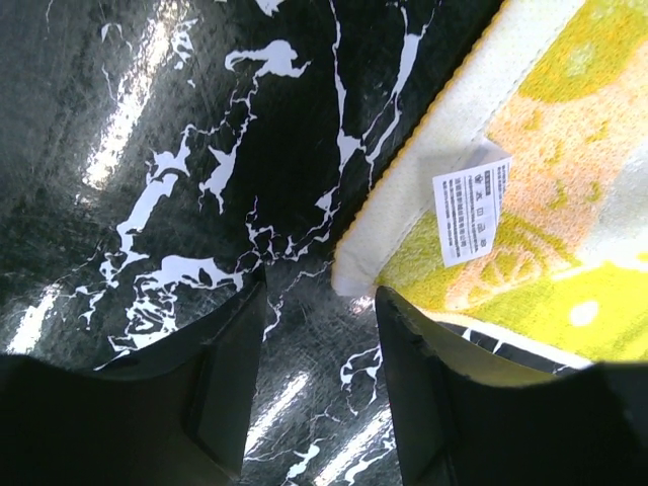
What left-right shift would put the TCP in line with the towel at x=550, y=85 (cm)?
Maybe 7.5cm to the right.
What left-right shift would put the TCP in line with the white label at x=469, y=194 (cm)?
Maybe 5.4cm to the right.
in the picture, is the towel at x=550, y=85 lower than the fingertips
No.
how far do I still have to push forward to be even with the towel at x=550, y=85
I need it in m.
Approximately 0.041m.
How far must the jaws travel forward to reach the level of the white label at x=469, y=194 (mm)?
Around 25mm to go.
